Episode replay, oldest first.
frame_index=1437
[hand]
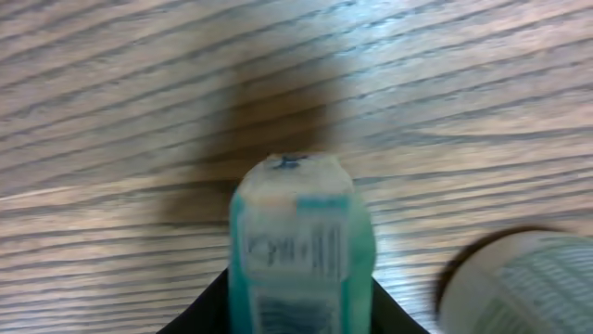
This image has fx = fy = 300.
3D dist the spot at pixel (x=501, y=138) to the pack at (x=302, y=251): 0.08 meters
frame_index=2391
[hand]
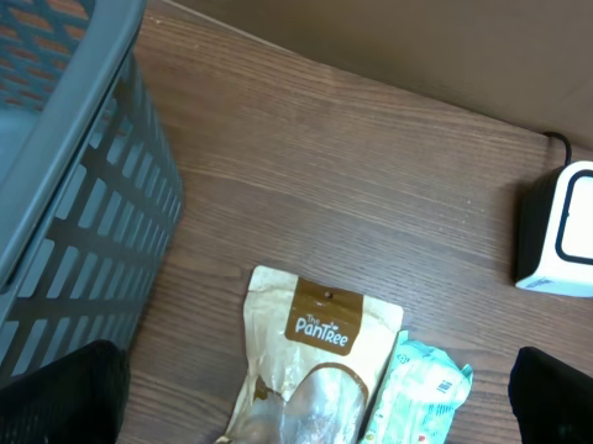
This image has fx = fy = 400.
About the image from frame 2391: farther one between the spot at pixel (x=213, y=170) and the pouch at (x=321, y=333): the spot at pixel (x=213, y=170)
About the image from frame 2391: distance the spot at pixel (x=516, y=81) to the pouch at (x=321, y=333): 0.32 meters
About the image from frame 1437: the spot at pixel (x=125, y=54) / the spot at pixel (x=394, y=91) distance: 0.08 meters
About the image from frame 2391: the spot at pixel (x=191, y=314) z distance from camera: 0.40 meters
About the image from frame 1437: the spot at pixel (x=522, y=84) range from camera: 0.10 meters
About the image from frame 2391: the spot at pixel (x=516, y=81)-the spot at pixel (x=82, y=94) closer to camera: the spot at pixel (x=82, y=94)
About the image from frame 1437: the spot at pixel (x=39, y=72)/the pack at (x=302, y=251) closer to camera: the pack at (x=302, y=251)
